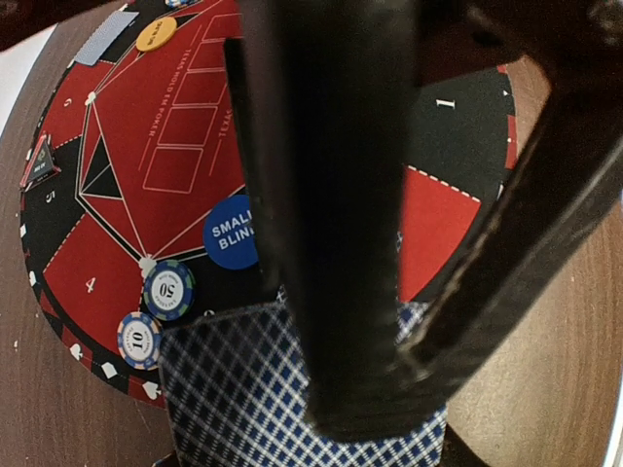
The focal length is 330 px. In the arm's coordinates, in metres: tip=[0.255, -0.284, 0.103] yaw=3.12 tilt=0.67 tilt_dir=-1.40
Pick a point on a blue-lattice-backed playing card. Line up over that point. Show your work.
Blue-lattice-backed playing card: at (232, 372)
Spot straight below the gripper: (323, 412)
Offset right in the image: about -0.011 m
Offset up in the image: about 0.020 m
Image right, in the arm's axes = (cos(yaw), sin(yaw)) = (cos(3.12), sin(3.12)) = (-1.000, 0.022)
Image up, in the arm's axes = (-sin(yaw), cos(yaw)) = (-0.022, -1.000)
Move = offset right * image right + offset up * image up = -0.011 * (-1.000, 0.022) + 0.020 * (-0.022, -1.000) = (0.011, -0.020) m
New position = tip + move = (0.255, -0.284) + (0.011, -0.020) = (0.266, -0.304) m
Distance to move = sqrt(0.011^2 + (-0.020)^2) = 0.023 m
Lined up already (within 0.02 m)? 0.023 >= 0.02, so no
